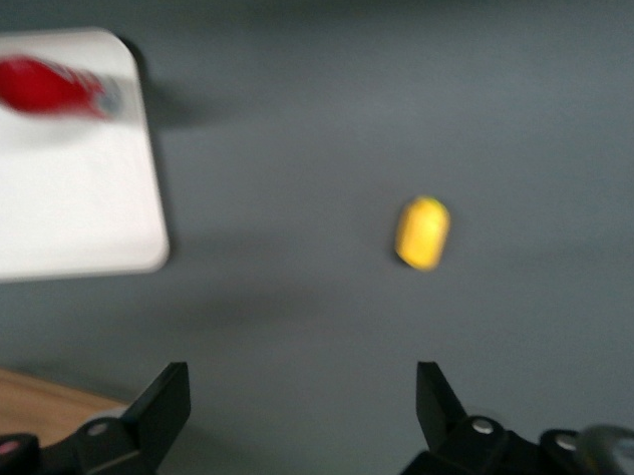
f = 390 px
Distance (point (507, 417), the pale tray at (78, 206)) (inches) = 25.4
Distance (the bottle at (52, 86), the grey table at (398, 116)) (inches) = 13.4
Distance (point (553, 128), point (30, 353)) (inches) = 28.4
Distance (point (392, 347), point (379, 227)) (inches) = 6.6
